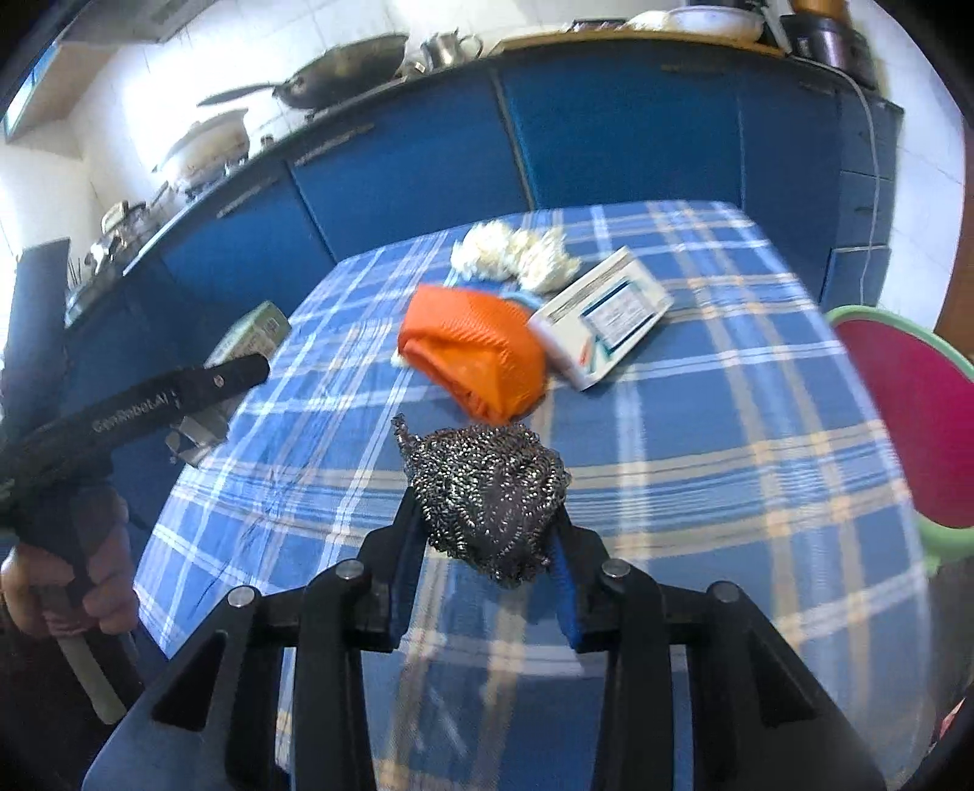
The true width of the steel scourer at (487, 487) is 4.3 cm.
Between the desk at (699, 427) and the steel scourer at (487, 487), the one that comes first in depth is the steel scourer.
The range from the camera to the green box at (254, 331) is 17.9 cm.
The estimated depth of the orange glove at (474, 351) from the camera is 19.2 cm.
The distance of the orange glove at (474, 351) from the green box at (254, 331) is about 12.6 cm.
